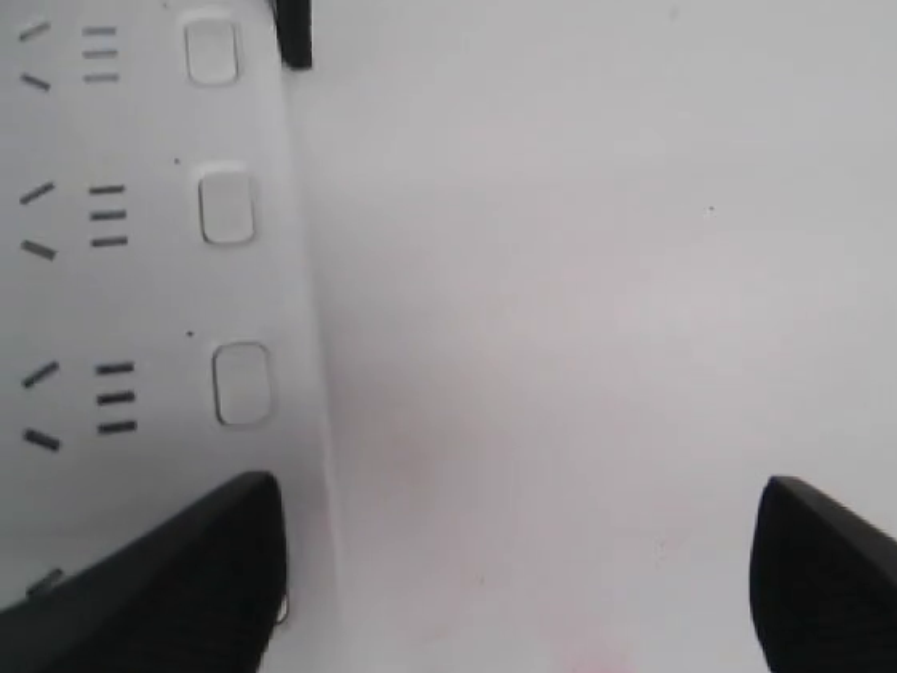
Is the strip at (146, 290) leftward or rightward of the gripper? left
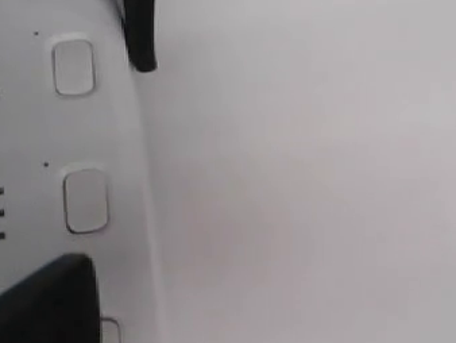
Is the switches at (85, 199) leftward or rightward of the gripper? left
